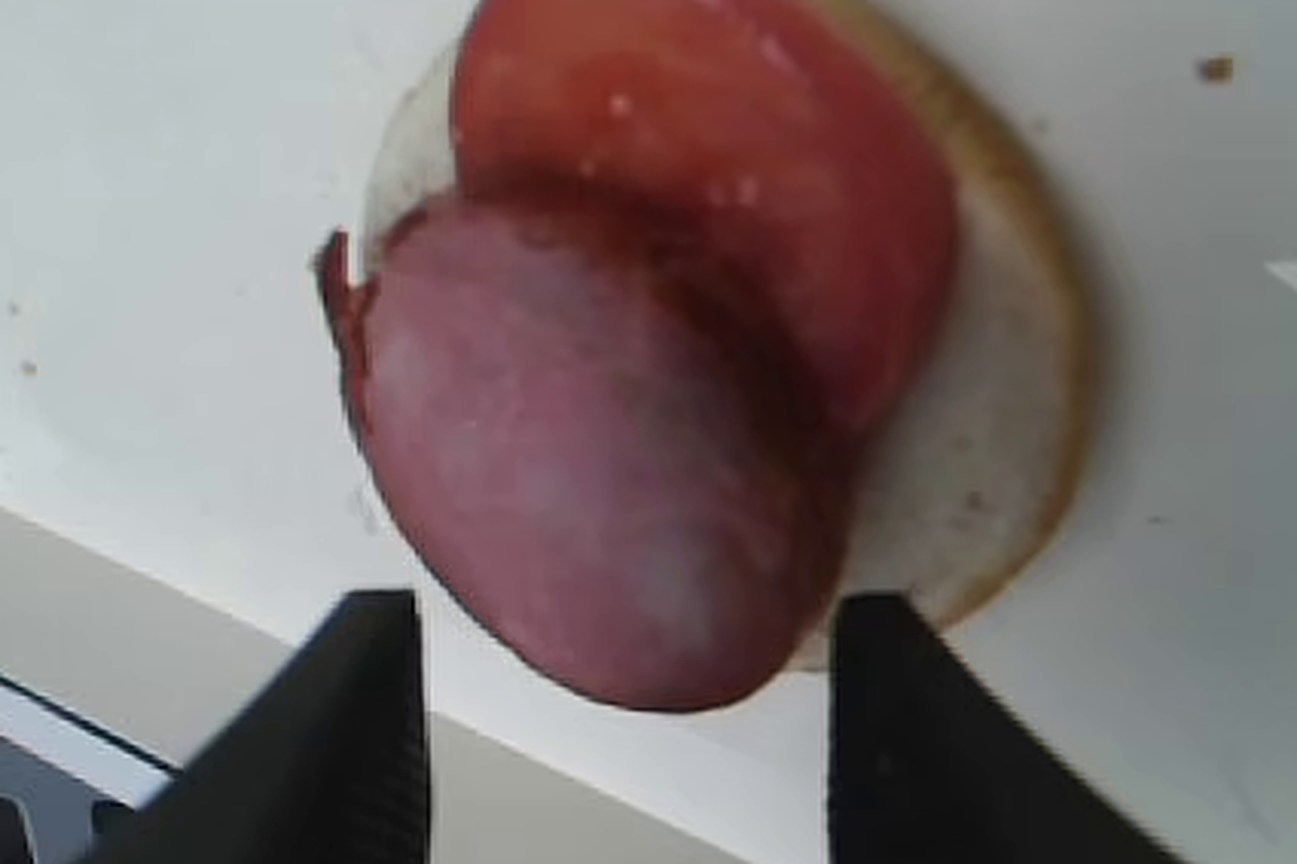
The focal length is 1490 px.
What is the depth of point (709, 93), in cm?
13.7
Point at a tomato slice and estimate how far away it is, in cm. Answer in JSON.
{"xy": [645, 68], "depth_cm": 13.9}
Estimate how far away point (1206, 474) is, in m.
0.16
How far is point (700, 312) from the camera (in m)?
0.14
